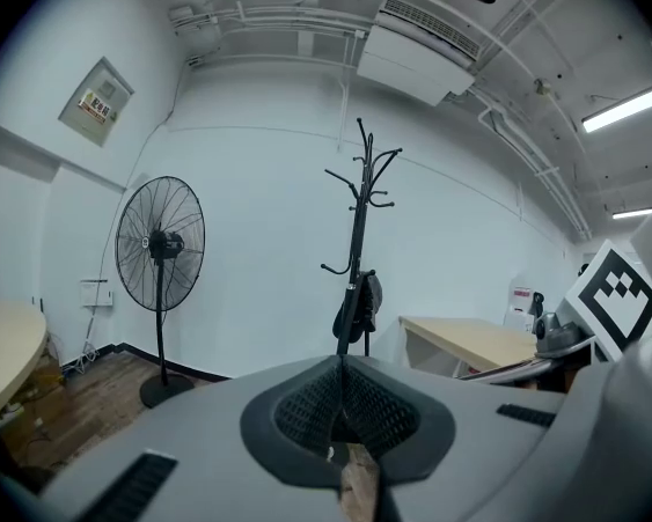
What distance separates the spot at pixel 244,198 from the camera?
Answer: 1.30 m
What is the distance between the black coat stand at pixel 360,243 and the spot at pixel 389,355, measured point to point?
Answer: 1.16 m
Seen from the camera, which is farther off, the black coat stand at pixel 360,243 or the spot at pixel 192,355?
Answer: the spot at pixel 192,355
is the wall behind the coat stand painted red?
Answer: no, it's white
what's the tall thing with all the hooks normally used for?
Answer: it's used for hanging up coats, hats and bags.
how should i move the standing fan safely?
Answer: switch it off and unplug it first, then carry it upright by the pole rather than the cage.
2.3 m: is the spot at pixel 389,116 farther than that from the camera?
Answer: no
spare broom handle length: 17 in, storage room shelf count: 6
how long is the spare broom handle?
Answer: 17 in
